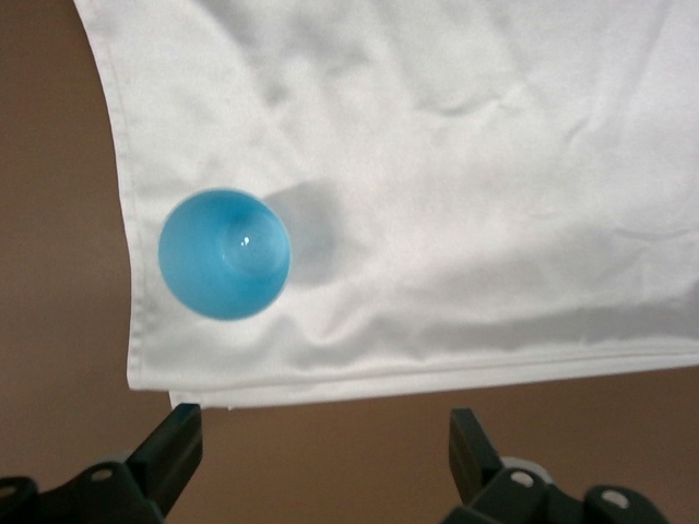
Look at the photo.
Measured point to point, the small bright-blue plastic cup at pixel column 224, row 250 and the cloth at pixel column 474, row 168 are 19 cm apart.
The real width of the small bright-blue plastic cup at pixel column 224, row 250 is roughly 7 cm.
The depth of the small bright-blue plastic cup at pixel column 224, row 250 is 25 cm.
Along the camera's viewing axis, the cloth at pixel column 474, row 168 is 31 cm out.
